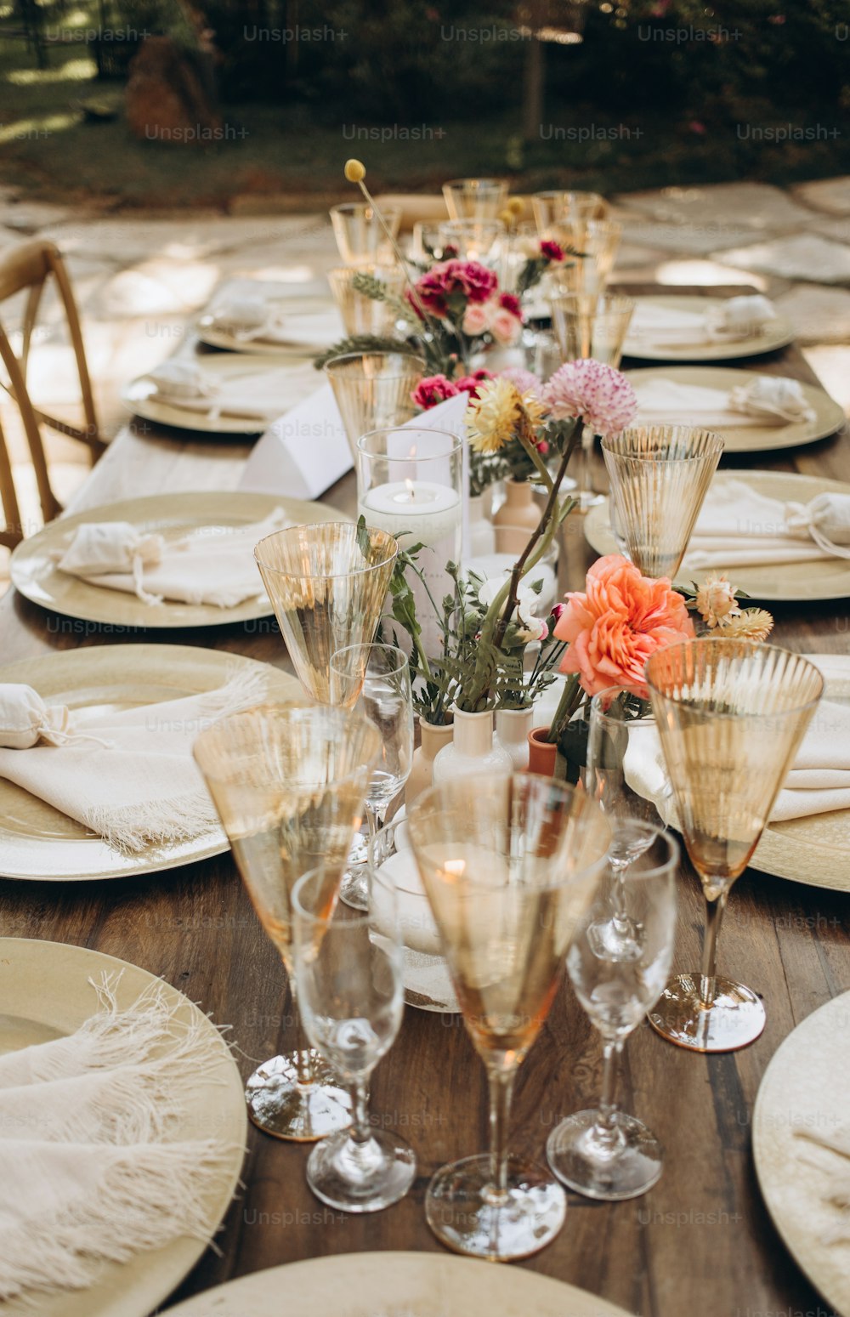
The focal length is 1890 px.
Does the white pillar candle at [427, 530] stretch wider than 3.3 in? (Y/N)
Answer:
N
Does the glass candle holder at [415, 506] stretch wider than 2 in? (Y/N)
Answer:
Y
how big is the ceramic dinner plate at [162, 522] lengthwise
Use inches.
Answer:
11.4 in
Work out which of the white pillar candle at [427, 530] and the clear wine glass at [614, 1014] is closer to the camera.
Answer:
the clear wine glass
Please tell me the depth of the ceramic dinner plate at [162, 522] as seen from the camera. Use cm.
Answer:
172.8 cm
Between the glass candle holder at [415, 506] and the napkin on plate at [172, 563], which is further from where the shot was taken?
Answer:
the napkin on plate
